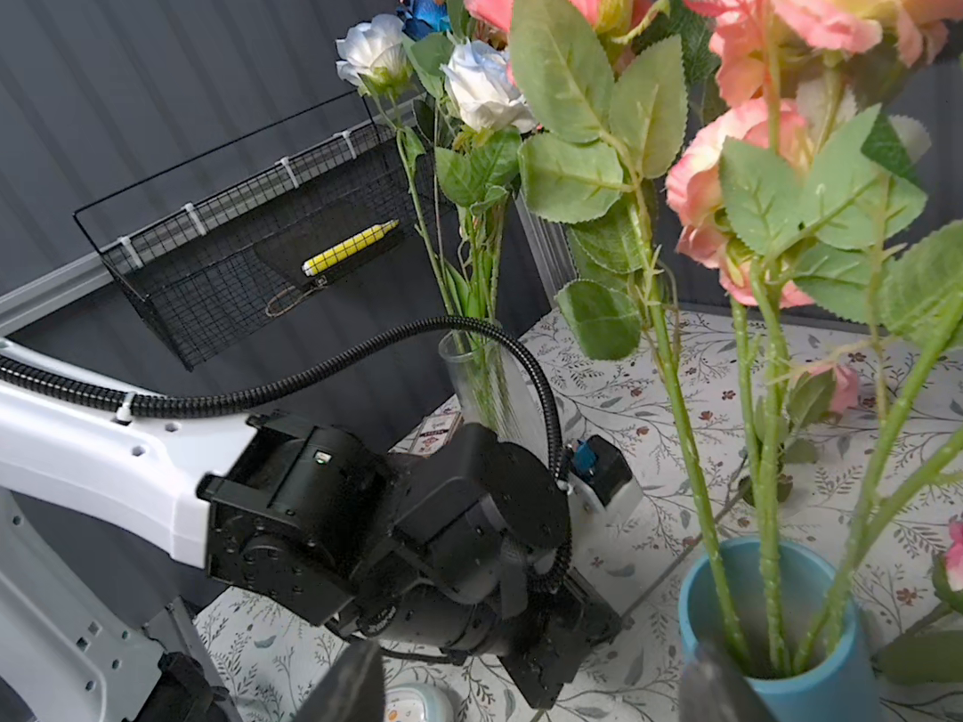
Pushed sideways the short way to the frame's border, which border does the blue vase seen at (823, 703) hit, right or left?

right

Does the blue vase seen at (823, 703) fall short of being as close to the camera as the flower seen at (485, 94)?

no

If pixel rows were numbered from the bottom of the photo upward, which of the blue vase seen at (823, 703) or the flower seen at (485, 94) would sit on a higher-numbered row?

the flower

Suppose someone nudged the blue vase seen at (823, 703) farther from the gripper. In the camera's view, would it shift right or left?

right

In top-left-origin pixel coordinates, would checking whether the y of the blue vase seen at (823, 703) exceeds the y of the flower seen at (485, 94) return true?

yes

